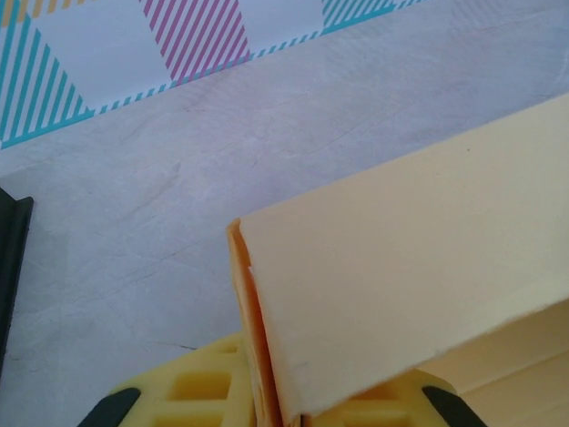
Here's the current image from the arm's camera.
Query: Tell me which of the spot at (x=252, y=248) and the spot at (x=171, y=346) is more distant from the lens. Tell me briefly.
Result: The spot at (x=171, y=346), it's more distant.
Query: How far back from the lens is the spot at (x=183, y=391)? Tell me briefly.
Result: Roughly 65 mm from the viewpoint.
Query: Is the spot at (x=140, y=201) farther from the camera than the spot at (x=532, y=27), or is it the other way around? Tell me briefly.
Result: The spot at (x=532, y=27) is deeper.
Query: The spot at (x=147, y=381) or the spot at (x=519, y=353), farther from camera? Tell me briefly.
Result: Farther: the spot at (x=519, y=353)
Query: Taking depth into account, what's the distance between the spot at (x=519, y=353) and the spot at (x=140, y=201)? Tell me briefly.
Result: Around 222 mm.
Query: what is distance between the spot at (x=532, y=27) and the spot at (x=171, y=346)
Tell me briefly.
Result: I get 373 mm.
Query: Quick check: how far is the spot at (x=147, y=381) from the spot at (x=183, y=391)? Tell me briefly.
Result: It comes to 7 mm.
